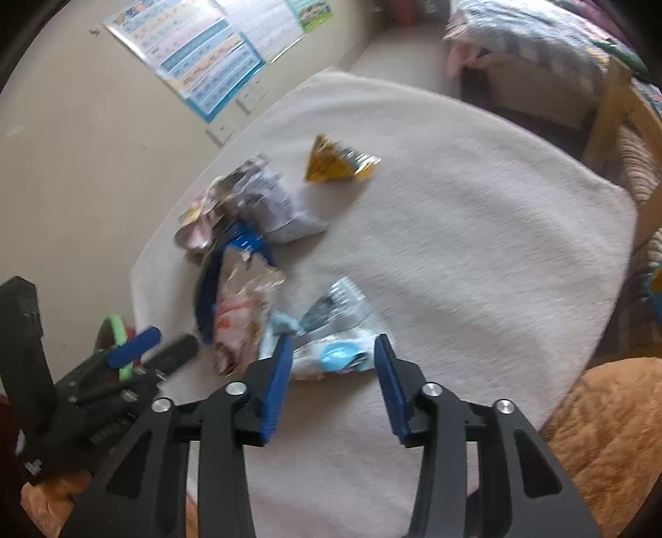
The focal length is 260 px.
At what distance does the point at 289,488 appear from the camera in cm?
15.8

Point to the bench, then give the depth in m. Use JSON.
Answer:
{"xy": [476, 248], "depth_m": 0.169}

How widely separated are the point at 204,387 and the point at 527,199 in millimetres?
358

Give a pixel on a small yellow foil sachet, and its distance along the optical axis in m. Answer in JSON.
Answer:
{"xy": [335, 166], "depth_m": 0.218}

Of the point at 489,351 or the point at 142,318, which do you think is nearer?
the point at 489,351

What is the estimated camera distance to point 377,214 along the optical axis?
0.700 ft

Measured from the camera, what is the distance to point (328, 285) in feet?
0.69

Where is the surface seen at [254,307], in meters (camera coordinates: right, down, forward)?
(-0.054, 0.020, 0.175)

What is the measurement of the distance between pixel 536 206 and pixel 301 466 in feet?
0.95

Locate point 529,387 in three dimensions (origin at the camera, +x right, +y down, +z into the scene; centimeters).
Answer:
(13.5, 7.3, 12.1)

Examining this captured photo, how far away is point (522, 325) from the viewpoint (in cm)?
13.7

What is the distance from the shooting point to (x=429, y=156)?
212 mm

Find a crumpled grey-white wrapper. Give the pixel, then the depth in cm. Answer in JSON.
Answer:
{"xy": [273, 207], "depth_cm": 20.5}

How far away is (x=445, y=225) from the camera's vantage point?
7.30 inches

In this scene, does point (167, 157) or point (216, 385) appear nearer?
point (216, 385)

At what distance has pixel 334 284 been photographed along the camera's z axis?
0.654 feet

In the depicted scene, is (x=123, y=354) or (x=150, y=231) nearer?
(x=123, y=354)

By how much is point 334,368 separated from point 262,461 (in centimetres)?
12.4

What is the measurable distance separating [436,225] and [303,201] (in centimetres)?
13.6

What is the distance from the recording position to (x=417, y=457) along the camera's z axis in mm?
136
